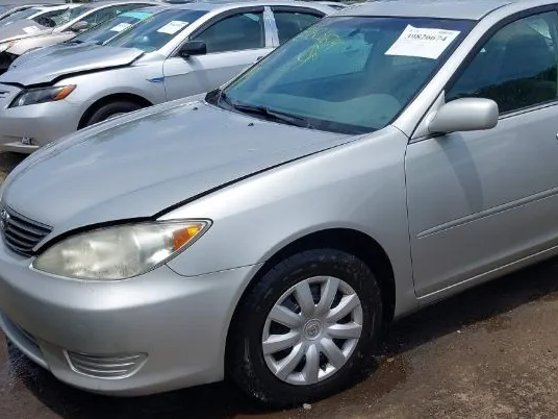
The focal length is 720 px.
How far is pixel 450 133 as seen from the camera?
10.5ft

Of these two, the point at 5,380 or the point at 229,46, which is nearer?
the point at 5,380

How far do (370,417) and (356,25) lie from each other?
85.8 inches

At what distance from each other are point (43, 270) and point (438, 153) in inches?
67.3

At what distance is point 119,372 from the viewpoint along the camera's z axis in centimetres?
275

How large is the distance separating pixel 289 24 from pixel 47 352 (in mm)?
5451

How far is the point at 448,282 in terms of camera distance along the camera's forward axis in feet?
11.0

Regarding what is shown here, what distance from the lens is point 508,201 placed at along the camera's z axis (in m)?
3.41

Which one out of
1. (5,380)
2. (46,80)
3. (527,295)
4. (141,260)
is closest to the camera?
(141,260)

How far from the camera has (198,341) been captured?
8.96 ft

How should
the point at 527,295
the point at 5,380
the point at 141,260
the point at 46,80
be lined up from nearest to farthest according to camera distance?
the point at 141,260
the point at 5,380
the point at 527,295
the point at 46,80

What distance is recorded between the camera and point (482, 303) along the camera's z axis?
399 cm

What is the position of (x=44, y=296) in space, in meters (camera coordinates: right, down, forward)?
(-0.86, 0.32, 2.76)

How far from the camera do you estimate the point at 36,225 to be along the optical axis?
9.74 ft

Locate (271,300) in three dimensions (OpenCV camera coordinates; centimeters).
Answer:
(-3, 35, 281)

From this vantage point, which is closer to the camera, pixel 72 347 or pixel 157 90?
pixel 72 347

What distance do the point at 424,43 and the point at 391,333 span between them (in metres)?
1.48

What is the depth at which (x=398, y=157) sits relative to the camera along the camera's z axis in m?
3.07

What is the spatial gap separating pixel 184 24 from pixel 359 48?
3802mm

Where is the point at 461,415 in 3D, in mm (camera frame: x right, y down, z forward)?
(757, 851, 2968)

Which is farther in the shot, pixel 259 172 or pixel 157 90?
pixel 157 90

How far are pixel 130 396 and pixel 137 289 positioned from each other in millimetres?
457

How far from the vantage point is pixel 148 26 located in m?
7.67
